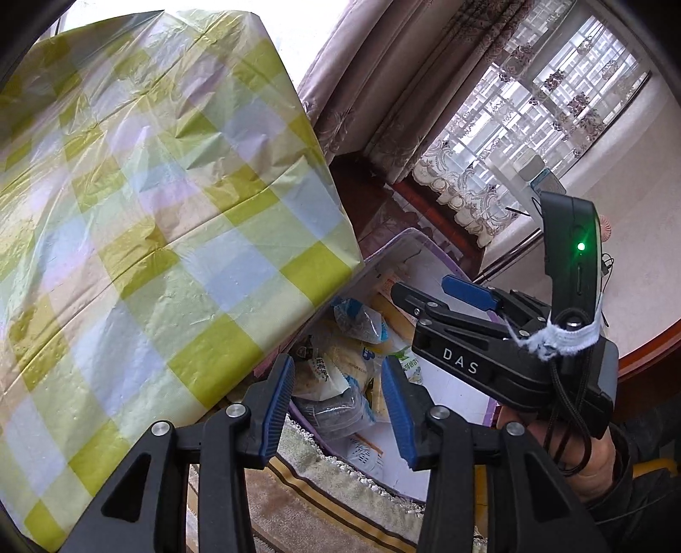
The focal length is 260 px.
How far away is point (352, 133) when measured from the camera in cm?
125.2

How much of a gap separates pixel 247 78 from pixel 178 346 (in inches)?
10.60

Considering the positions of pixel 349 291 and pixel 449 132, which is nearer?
pixel 349 291

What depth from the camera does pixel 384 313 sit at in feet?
1.305

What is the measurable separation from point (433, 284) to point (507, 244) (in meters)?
1.184

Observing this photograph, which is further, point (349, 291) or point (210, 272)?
point (349, 291)

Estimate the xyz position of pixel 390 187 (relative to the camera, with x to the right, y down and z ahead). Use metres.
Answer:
(0.390, -0.765, 1.755)

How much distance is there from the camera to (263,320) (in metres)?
0.182

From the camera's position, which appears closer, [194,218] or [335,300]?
[194,218]

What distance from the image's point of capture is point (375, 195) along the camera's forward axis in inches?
64.62

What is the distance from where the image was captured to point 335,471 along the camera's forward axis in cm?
14.1

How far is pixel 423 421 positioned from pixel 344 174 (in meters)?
1.709

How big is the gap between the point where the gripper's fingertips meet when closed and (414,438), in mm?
68

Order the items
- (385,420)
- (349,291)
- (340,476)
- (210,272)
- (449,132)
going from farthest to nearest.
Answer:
1. (449,132)
2. (349,291)
3. (385,420)
4. (210,272)
5. (340,476)

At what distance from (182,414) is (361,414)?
18.6 centimetres

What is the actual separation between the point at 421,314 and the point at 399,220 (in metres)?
1.620

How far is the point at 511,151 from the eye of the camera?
121.8 cm

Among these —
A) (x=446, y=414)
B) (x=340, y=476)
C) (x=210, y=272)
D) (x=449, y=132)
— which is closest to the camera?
(x=446, y=414)

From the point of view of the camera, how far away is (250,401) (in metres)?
0.082

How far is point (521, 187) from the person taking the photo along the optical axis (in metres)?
0.558

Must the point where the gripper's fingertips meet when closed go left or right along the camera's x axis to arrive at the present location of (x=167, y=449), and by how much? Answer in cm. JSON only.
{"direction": "left", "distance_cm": 4.8}

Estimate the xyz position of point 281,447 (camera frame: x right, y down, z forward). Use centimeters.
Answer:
(-3.3, 9.4, 13.9)

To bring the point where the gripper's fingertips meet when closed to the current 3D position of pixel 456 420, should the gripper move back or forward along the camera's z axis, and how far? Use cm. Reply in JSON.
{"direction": "back", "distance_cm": 6.1}

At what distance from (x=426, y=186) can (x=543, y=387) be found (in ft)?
5.684

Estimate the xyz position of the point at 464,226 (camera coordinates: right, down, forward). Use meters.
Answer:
(0.841, -0.444, 1.538)

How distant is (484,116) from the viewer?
1197 mm

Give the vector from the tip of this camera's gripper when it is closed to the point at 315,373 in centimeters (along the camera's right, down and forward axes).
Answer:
(-2.0, 4.3, 11.8)
